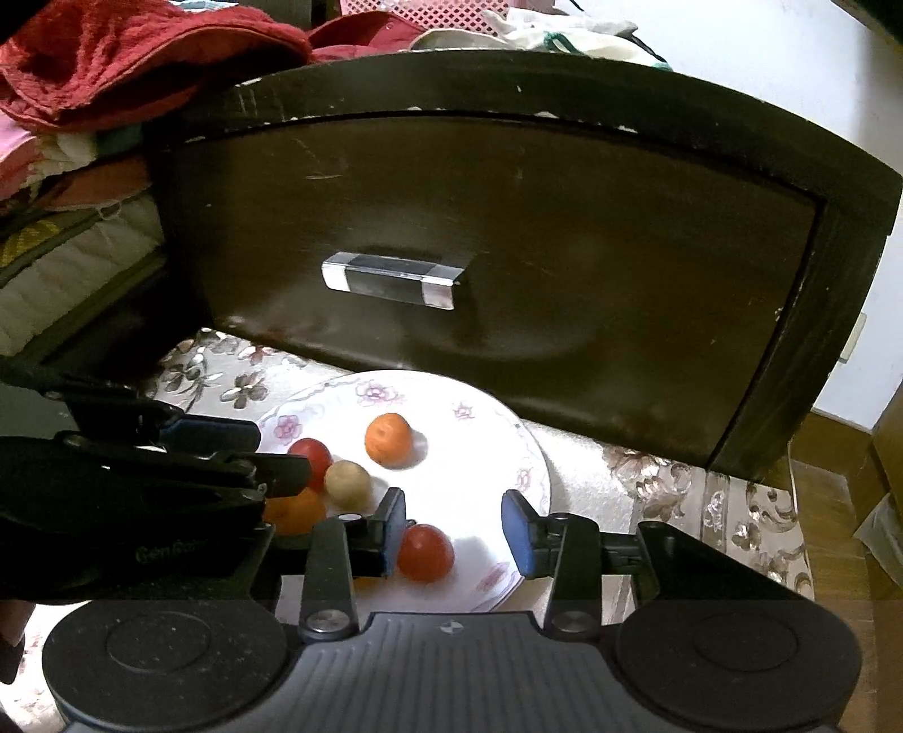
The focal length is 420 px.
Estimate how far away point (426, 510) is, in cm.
22.3
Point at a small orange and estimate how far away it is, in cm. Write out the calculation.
Position in the image: (387, 438)
Edge pixels: (388, 413), (388, 466)
Size in the image = 466 - 413 = 53 px
Real size ≈ 3.1 cm
Depth = focal length · real size / size in the image = 420 · 3.1 / 53 = 24.6 cm
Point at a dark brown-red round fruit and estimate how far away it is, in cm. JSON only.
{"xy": [428, 553], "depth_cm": 18.1}
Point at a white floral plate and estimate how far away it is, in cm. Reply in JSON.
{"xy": [474, 449], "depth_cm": 24.4}
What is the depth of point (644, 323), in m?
0.204
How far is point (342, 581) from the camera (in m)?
0.068
